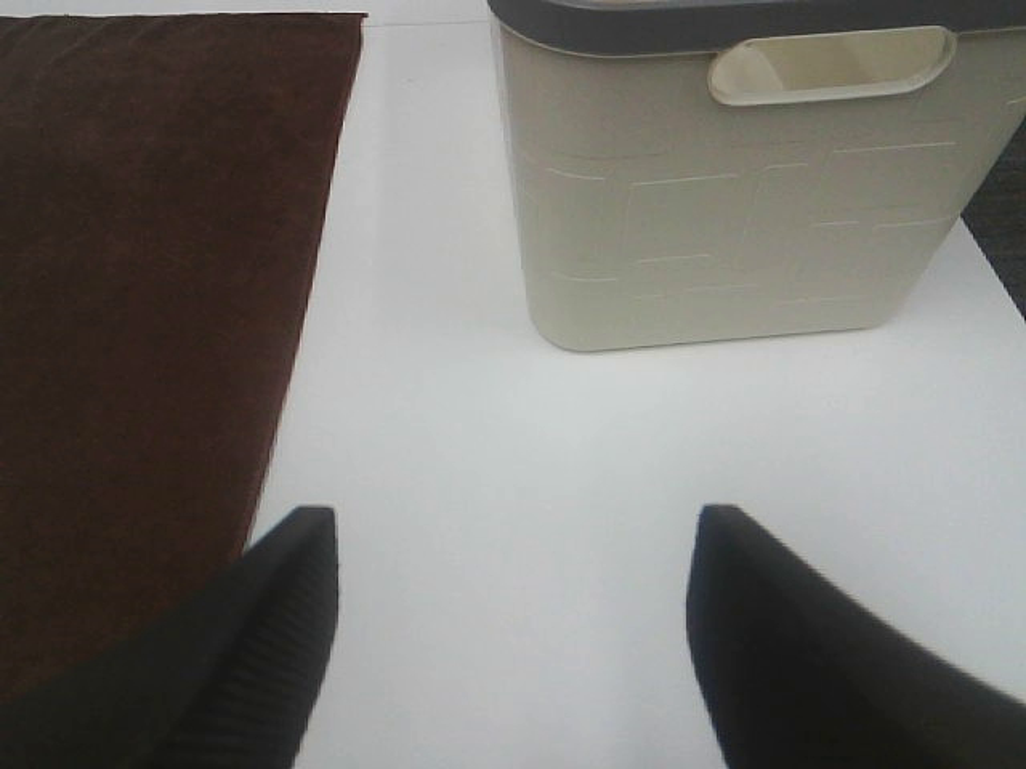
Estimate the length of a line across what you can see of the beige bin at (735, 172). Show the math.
True size ≈ 20.0 cm
Edge pixels: (513, 175), (985, 175)
Size in pixels = 985 - 513 = 472 px
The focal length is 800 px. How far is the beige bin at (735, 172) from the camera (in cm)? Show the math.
Distance from the camera = focal length * true size / size in pixels = 800 * 20.0 / 472 = 33.9 cm
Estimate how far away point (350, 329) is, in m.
0.450
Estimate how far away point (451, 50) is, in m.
0.636
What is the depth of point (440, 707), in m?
0.324
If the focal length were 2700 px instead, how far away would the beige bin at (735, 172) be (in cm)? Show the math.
Distance from the camera = focal length * true size / size in pixels = 2700 * 20.0 / 472 = 114.4 cm
